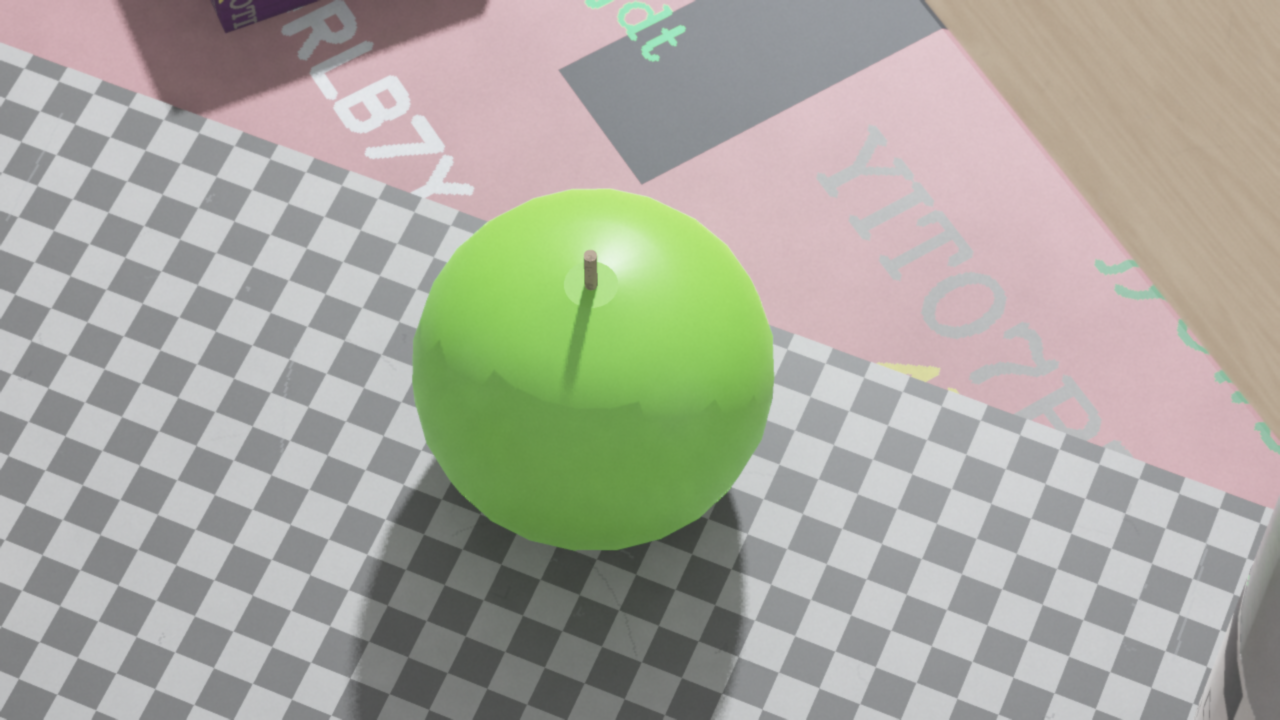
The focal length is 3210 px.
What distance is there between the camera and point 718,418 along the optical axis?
586 millimetres

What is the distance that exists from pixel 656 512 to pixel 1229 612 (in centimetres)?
11.6

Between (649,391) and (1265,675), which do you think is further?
(649,391)

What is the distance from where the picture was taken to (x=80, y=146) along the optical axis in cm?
67.2

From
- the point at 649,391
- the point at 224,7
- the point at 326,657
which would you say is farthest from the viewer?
the point at 224,7

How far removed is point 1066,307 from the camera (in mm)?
655

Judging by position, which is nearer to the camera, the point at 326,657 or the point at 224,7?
the point at 326,657

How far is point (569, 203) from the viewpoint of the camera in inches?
23.49

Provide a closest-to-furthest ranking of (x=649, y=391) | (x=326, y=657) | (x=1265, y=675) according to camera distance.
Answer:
(x=1265, y=675)
(x=649, y=391)
(x=326, y=657)

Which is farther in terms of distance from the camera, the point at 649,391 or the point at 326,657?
the point at 326,657

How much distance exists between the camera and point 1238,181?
1405 millimetres

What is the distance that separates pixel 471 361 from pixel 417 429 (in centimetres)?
5.9

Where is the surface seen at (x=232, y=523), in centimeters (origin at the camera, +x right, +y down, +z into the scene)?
(-8.0, 3.2, 62.9)

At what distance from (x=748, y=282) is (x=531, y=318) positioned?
46 millimetres

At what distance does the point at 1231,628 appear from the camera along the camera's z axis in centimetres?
46.6

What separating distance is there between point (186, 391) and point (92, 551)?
0.128 ft

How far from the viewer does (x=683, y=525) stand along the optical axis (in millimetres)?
606

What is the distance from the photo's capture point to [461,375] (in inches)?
23.03

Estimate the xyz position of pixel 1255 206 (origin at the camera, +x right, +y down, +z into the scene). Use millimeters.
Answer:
(268, -67, 1399)

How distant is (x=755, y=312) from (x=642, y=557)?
0.192 feet

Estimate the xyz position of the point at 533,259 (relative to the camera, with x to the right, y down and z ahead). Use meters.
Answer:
(-0.019, -0.018, 0.586)

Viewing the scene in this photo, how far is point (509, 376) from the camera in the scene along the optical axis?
0.579 metres

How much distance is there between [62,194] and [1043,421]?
207 mm
